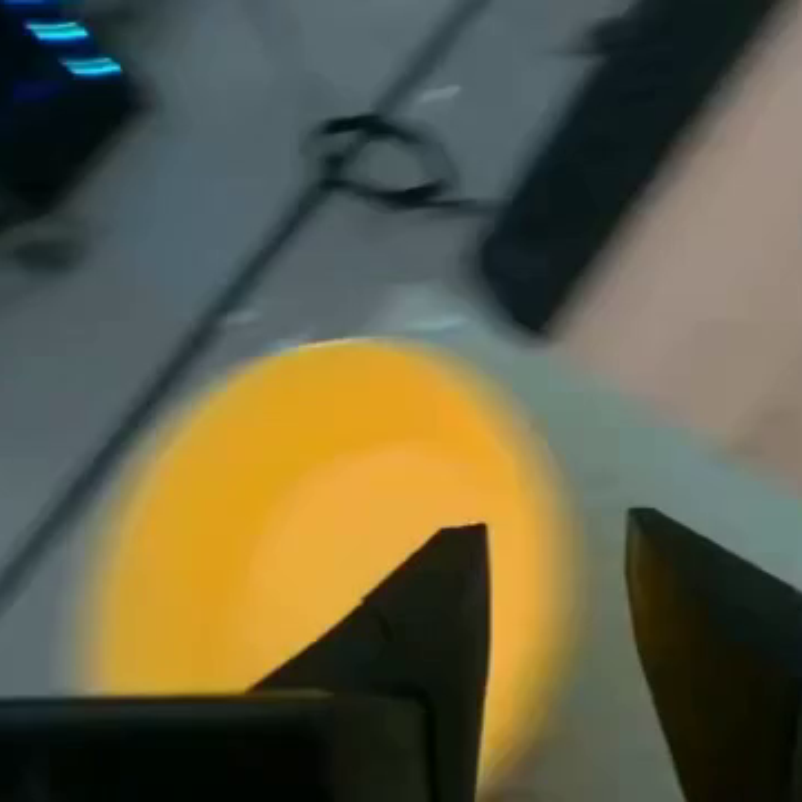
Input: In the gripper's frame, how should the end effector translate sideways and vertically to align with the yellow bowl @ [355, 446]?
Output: left 1.9 inches, then down 1.0 inches
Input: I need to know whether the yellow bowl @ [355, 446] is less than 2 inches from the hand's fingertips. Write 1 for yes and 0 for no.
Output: 0
